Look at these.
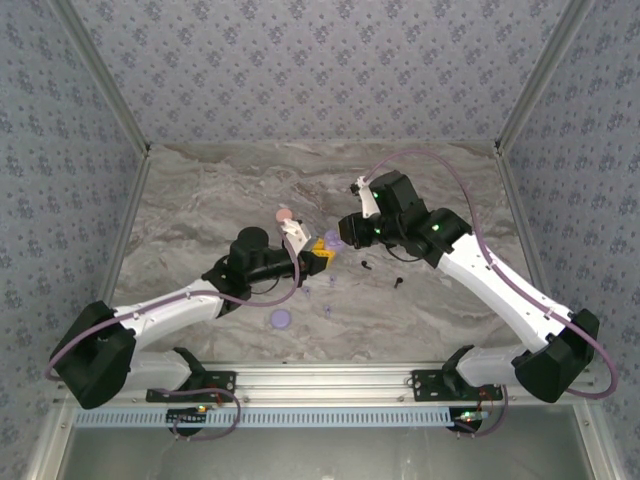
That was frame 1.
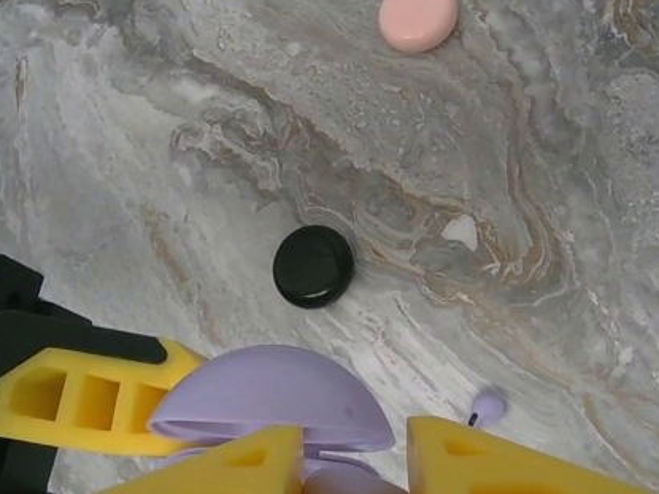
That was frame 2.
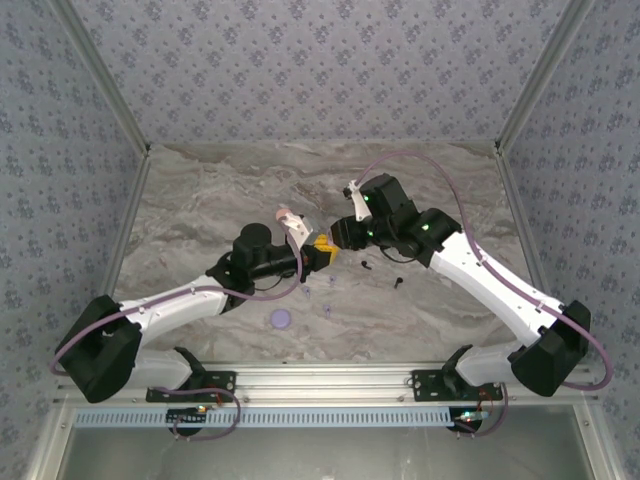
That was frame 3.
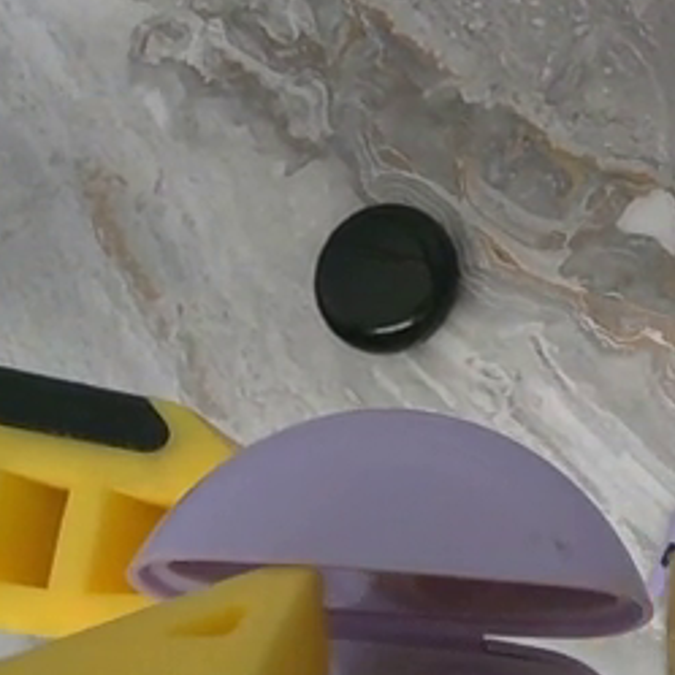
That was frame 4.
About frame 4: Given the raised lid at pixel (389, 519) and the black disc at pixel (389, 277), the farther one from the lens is the black disc.
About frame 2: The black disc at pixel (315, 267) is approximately 5 centimeters in width.
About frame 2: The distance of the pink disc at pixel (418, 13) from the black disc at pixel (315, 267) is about 17 centimeters.
